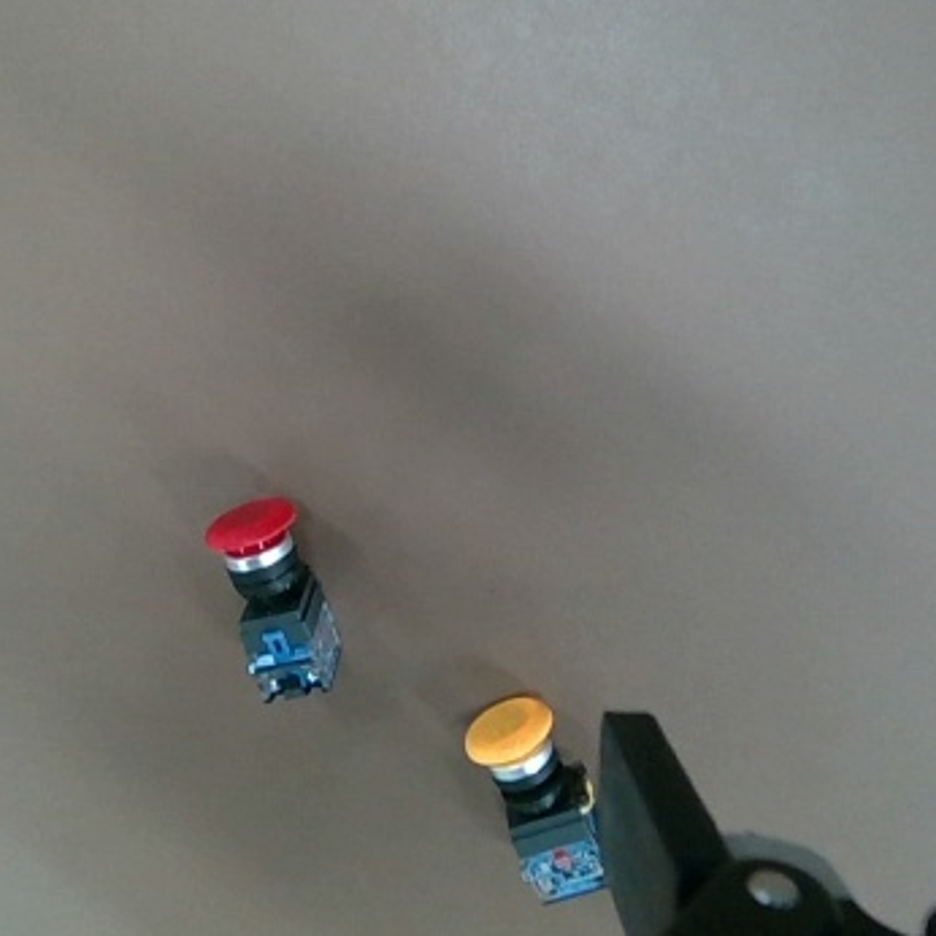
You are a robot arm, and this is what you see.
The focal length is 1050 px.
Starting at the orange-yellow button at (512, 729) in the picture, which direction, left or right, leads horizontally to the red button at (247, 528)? left
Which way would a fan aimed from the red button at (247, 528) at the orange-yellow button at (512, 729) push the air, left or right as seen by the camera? right
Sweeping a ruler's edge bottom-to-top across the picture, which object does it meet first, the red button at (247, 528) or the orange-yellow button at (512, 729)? the orange-yellow button
